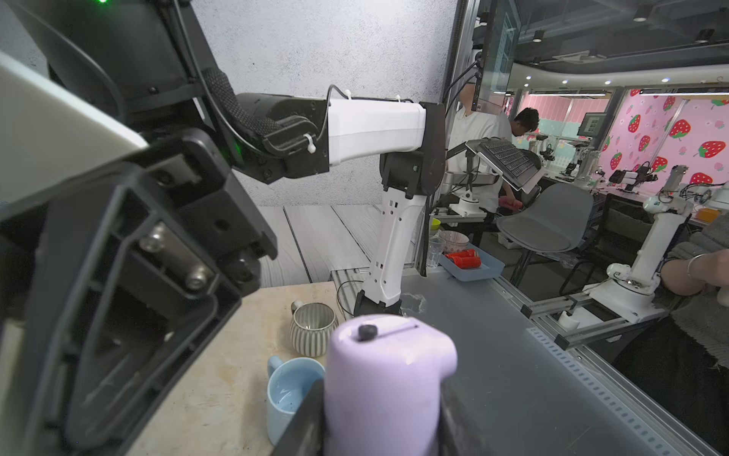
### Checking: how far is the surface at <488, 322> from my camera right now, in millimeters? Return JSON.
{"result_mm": 678}

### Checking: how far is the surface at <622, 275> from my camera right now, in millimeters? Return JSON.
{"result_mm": 753}

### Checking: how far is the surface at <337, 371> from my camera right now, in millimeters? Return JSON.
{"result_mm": 70}

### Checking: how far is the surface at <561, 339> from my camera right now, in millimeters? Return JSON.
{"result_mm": 636}

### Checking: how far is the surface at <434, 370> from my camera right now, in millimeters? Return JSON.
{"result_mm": 69}

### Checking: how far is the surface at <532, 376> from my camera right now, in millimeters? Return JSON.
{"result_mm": 550}

